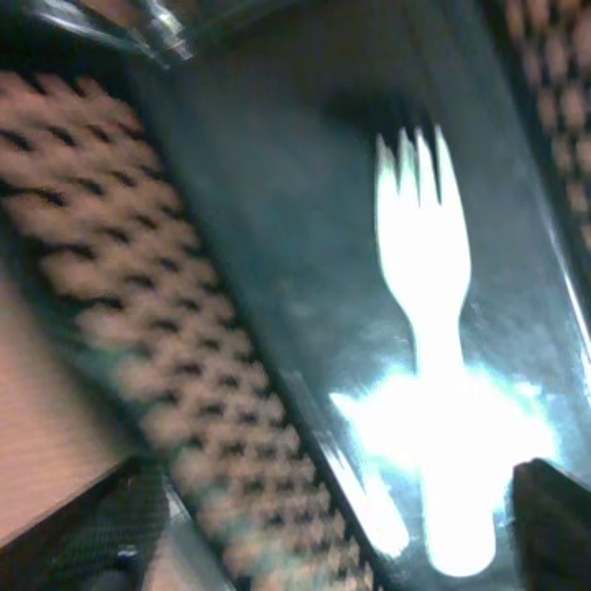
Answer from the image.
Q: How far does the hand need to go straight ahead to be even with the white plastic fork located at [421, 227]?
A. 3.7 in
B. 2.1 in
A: A
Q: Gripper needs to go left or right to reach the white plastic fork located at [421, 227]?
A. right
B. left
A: A
